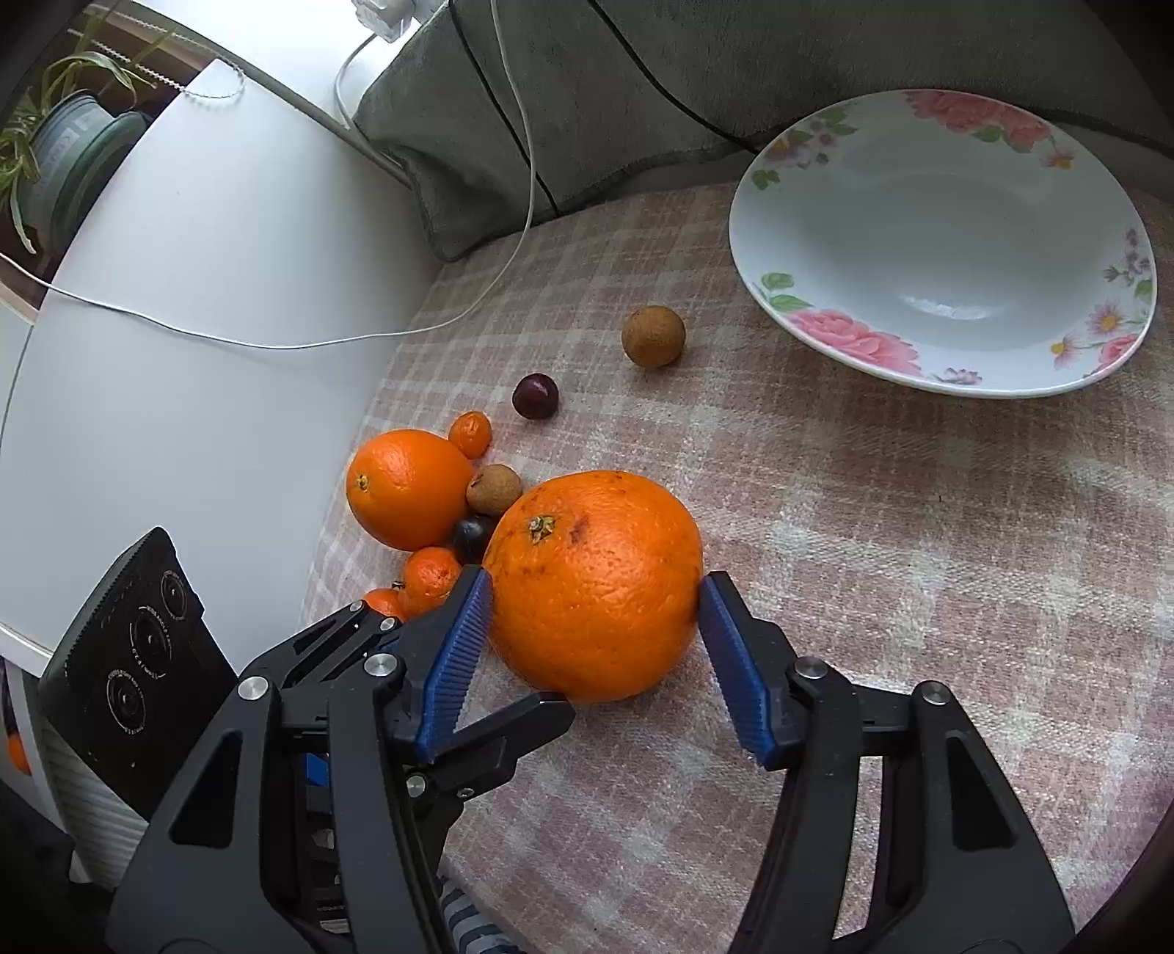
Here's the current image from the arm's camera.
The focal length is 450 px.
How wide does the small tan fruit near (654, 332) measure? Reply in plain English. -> Width-wise, the small tan fruit near (654, 332) comes in at 2.7 cm.
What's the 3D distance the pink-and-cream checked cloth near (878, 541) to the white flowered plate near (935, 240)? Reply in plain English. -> From the pink-and-cream checked cloth near (878, 541) to the white flowered plate near (935, 240) it is 12.0 cm.
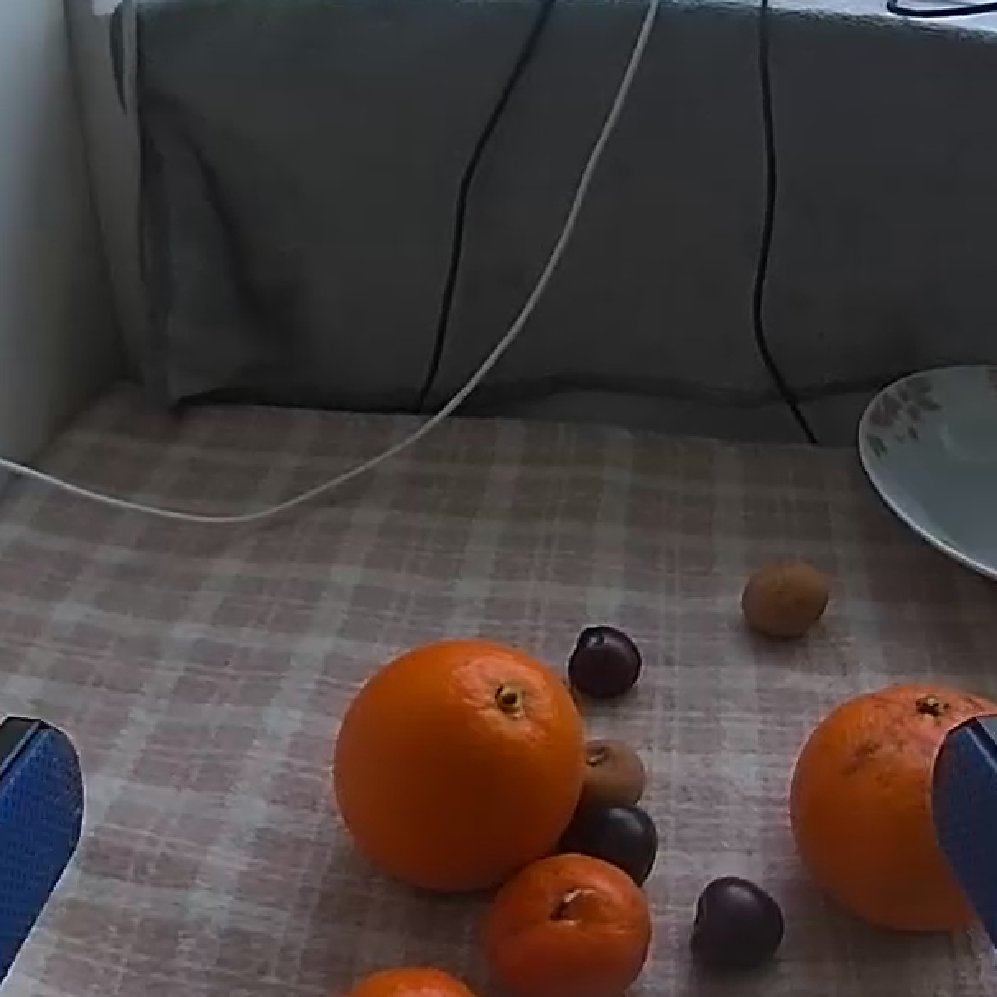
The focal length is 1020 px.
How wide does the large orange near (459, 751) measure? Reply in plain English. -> Width-wise, the large orange near (459, 751) comes in at 6.2 cm.
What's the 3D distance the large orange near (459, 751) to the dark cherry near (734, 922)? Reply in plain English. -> From the large orange near (459, 751) to the dark cherry near (734, 922) it is 8.3 cm.
